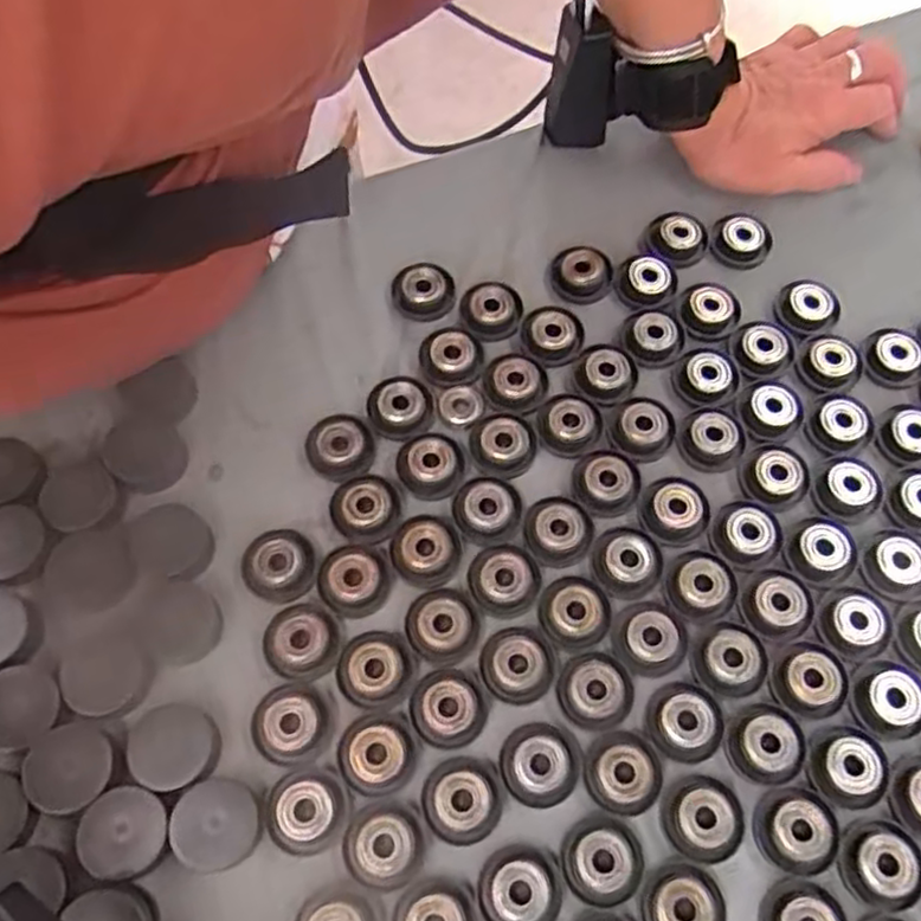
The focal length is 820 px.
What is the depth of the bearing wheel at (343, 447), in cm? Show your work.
Endpoints: (304, 447), (375, 447)
Actual size: about 3.3 cm
Size in the image = 375 - 304 = 71 px
Depth = focal length * actual size / size in the image = 820 * 3.3 / 71 = 38.1 cm
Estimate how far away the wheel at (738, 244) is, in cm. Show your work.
Endpoints: (711, 241), (772, 241)
Actual size: about 3.3 cm
Size in the image = 772 - 711 = 61 px
Depth = focal length * actual size / size in the image = 820 * 3.3 / 61 = 44.4 cm
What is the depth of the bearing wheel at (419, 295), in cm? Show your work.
Endpoints: (391, 291), (455, 291)
Actual size: about 3.3 cm
Size in the image = 455 - 391 = 64 px
Depth = focal length * actual size / size in the image = 820 * 3.3 / 64 = 42.3 cm
